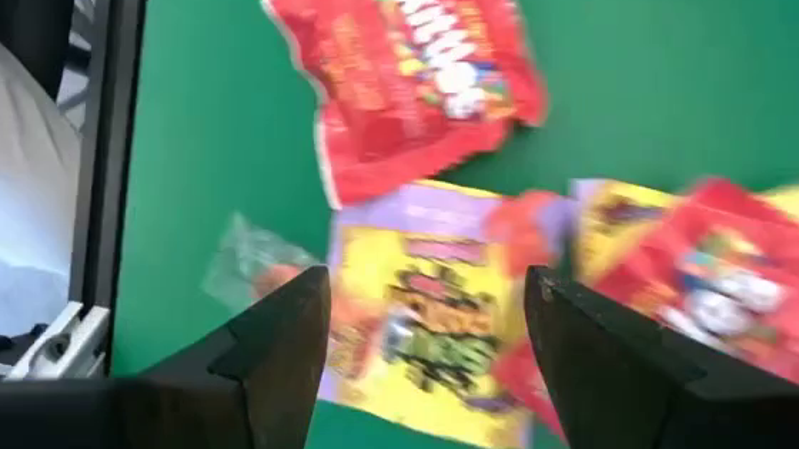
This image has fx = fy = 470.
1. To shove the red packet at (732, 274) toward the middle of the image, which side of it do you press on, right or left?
Right.
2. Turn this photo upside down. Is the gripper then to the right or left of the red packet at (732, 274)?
Right.
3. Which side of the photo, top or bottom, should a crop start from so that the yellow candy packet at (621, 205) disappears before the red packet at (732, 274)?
Top.
